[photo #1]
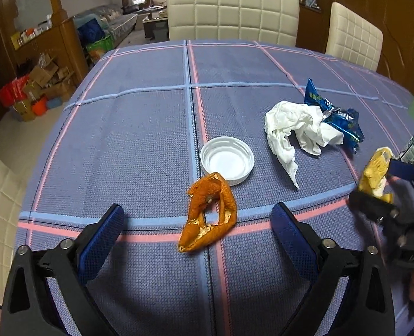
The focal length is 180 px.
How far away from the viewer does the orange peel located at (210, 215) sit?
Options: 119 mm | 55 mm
119 mm
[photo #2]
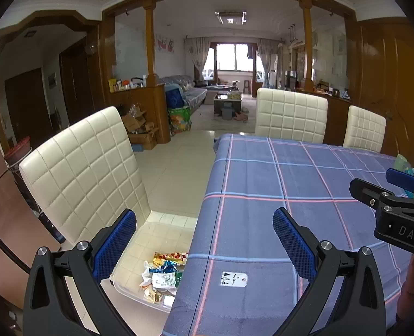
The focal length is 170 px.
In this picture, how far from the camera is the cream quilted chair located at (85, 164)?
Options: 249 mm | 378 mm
378 mm
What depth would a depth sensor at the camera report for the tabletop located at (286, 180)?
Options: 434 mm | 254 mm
434 mm
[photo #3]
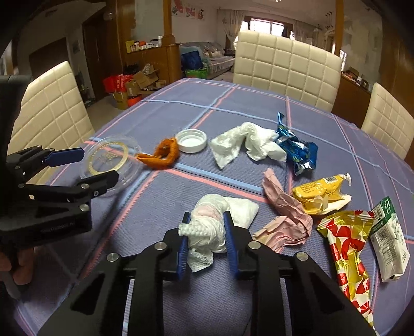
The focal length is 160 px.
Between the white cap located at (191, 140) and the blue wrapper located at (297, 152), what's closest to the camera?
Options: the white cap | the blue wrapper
the blue wrapper
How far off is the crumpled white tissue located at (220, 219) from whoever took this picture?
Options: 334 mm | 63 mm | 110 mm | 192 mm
110 mm
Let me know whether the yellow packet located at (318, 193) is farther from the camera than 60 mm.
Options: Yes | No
Yes
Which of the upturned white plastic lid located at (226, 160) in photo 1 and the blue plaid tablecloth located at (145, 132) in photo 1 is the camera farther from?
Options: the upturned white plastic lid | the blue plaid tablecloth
the blue plaid tablecloth
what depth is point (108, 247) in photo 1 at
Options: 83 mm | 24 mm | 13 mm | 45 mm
83 mm
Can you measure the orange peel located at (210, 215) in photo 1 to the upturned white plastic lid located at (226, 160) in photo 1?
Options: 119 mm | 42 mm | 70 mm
42 mm
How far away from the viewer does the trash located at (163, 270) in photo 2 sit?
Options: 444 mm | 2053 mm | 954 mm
444 mm
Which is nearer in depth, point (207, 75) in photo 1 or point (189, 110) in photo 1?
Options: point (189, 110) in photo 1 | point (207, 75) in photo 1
point (189, 110) in photo 1
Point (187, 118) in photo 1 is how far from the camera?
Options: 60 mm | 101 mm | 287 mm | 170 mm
170 mm
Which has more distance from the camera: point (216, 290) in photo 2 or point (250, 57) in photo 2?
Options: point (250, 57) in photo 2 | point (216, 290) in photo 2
point (250, 57) in photo 2
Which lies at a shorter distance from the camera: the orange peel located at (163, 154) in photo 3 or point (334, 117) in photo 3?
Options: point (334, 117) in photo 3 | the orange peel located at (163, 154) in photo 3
the orange peel located at (163, 154) in photo 3
